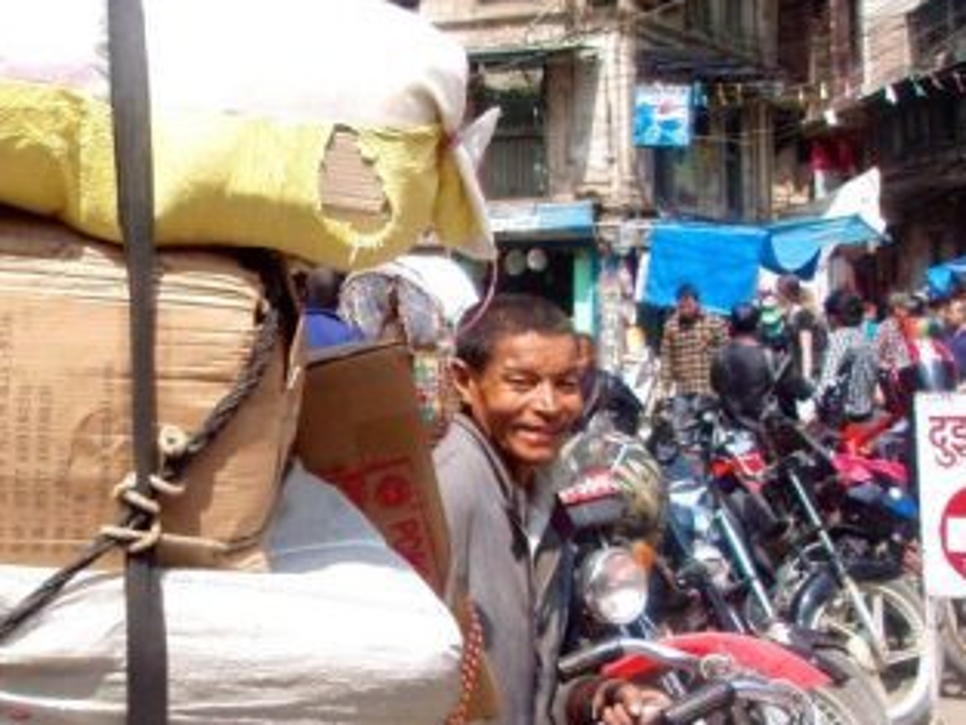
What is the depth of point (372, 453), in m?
3.10
